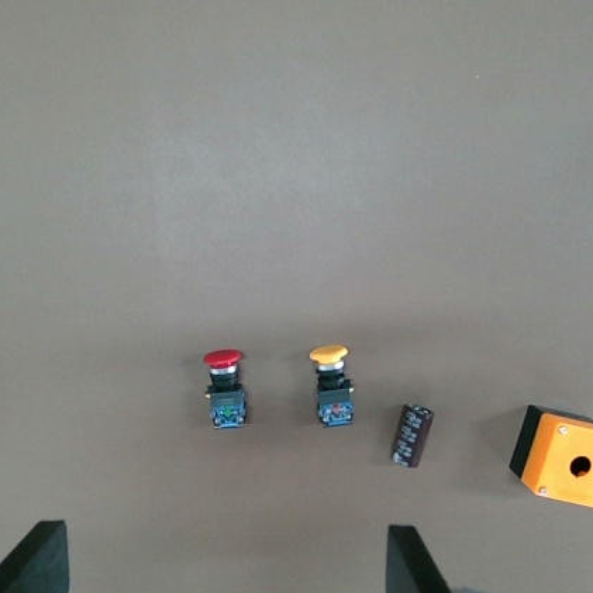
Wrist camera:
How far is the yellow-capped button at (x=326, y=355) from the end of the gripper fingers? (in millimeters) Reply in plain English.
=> Straight-line range from the fingertips to the yellow-capped button at (x=326, y=355): 395 millimeters.
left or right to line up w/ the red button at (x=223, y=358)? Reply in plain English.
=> To line up with the red button at (x=223, y=358), the gripper must shift left.
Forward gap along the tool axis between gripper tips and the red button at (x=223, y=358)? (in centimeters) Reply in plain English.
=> Ignoring sideways offset, the red button at (x=223, y=358) is ahead of the fingertips along the gripper's axis by 39.5 centimeters.
